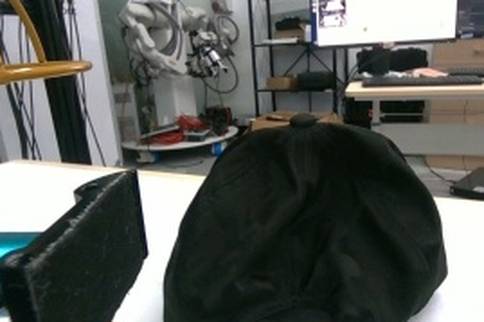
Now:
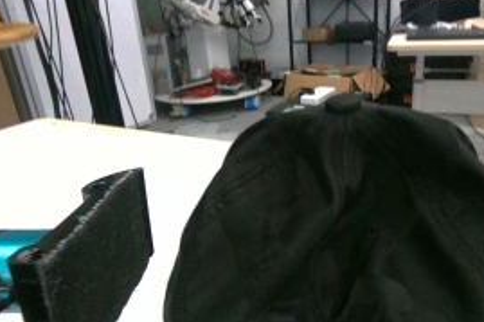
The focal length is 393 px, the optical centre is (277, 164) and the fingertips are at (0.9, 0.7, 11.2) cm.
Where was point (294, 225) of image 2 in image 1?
[269, 210]
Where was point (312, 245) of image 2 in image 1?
[284, 223]
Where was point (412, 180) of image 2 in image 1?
[357, 179]
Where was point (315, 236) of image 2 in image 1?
[286, 216]
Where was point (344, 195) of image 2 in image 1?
[306, 186]
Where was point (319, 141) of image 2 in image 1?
[286, 147]
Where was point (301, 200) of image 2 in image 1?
[274, 191]
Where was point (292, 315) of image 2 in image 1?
[270, 283]
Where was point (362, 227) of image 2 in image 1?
[321, 218]
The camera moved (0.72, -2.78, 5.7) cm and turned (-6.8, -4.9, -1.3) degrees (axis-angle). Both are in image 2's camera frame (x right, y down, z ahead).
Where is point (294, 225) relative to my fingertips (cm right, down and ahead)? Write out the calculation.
In image 1: (269, 210)
Lens distortion: small
Corrected for the turn = (269, 210) rotated by (6.8, 4.9, 1.3) degrees = (302, 163)
Parallax in y = 163 − 225 = -62 px
Pixels from centre = 163 − 164 = -1 px
Depth = (focal length × move down − pixels from centre × move ahead) / parallax = (393 × (-2.78) − (-1) × 5.7) / (-62) = (-1092.54 − (-5.7)) / (-62) = -1086.84 / (-62) = 17.5 cm
Right of the camera = (x − centre x) × depth / focal length = (294 − 277) × 17.5 / 393 = 0.8 cm
Down from the camera = (y − centre y) × depth / focal length = (225 − 164) × 17.5 / 393 = 2.7 cm
From the fingertips = (right, down, depth) − fingertips = (0.8, 2.7, 17.5) − (0.9, 0.7, 11.2) = (-0.1, 2.0, 6.3) cm
Would the fingertips close on that exact spot? no
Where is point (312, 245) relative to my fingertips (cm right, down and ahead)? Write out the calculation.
In image 1: (284, 223)
Lens distortion: small
Corrected for the turn = (284, 223) rotated by (6.8, 4.9, 1.3) degrees = (317, 177)
Parallax in y = 177 − 245 = -68 px
Pixels from centre = 177 − 164 = 13 px
Depth = (focal length × move down − pixels from centre × move ahead) / parallax = (393 × (-2.78) − 13 × 5.7) / (-68) = (-1092.54 − 74.1) / (-68) = -1166.64 / (-68) = 17.2 cm
Right of the camera = (x − centre x) × depth / focal length = (312 − 277) × 17.2 / 393 = 1.5 cm
Down from the camera = (y − centre y) × depth / focal length = (245 − 164) × 17.2 / 393 = 3.5 cm
From the fingertips = (right, down, depth) − fingertips = (1.5, 3.5, 17.2) − (0.9, 0.7, 11.2) = (0.6, 2.8, 6.0) cm
Would the fingertips close on that exact spot? no
